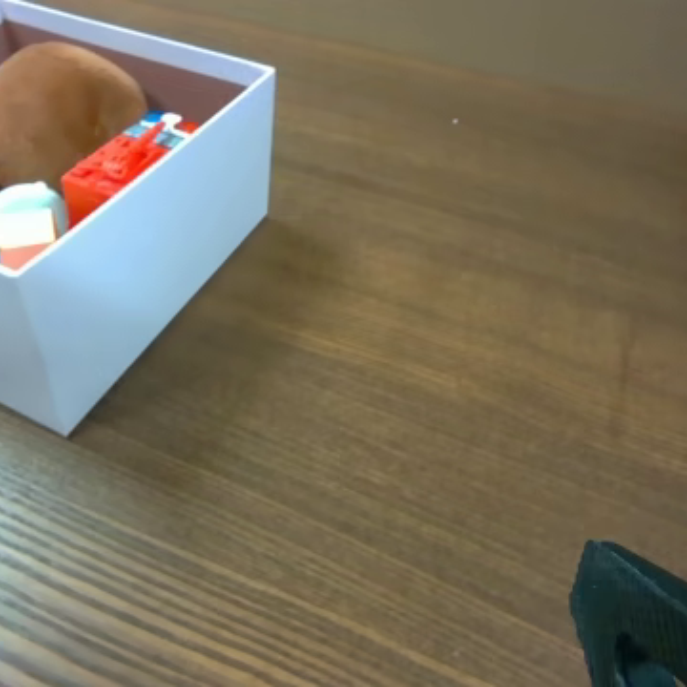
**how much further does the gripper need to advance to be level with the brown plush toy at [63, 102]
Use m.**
It's 0.265 meters.

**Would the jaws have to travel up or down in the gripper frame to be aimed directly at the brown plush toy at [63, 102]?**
Shift up.

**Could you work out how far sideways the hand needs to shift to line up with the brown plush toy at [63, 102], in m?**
Maybe 0.109 meters to the left.

